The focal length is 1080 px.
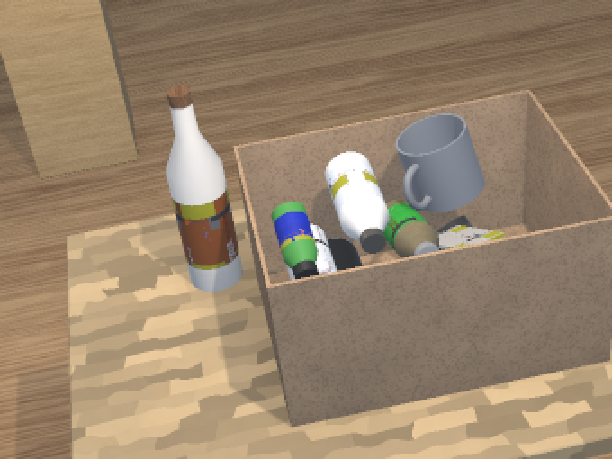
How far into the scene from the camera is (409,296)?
3.959 feet

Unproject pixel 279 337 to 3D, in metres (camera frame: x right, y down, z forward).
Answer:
(-0.029, 0.122, 1.208)

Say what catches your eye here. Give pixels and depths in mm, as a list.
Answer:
- bottle (359, 200): 1304 mm
- mug (443, 168): 1327 mm

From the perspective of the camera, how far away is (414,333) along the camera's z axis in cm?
124.1

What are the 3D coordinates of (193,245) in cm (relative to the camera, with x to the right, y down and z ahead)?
(-15.4, 2.3, 147.5)

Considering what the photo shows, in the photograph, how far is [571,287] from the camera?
4.076ft

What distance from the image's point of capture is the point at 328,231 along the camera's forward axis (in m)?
1.50

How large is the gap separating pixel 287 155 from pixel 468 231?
258mm

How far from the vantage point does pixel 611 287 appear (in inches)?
49.35

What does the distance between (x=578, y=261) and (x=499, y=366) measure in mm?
166

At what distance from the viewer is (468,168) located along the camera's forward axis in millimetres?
1343

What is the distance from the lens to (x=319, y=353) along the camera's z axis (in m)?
1.23

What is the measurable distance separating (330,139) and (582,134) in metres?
1.59

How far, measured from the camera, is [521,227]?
155.3 centimetres
